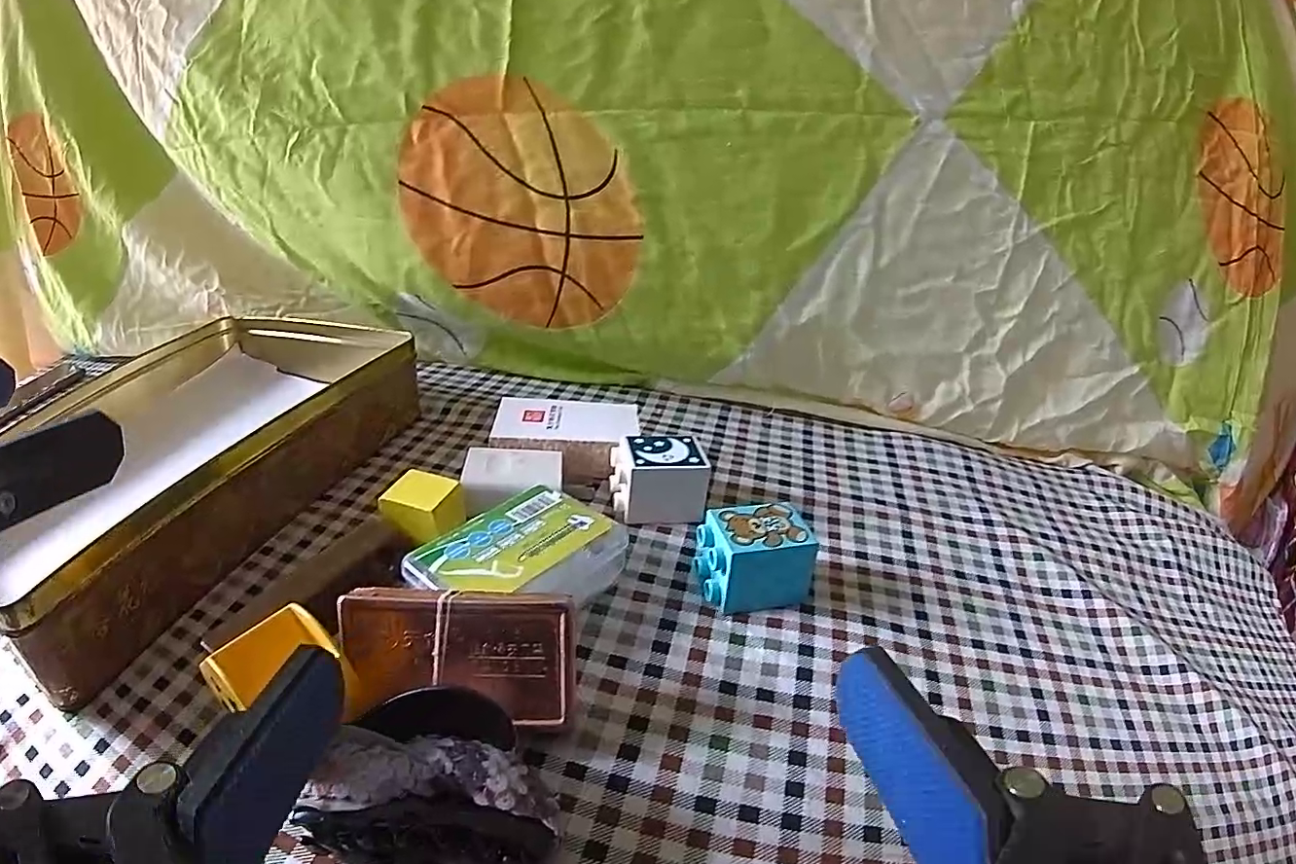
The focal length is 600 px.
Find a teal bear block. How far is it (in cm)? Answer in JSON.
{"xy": [757, 553], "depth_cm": 21.5}
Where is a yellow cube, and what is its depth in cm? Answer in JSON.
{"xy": [422, 504], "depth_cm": 23.7}
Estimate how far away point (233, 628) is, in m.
0.171
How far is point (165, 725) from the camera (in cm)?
15.7
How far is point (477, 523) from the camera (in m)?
0.233
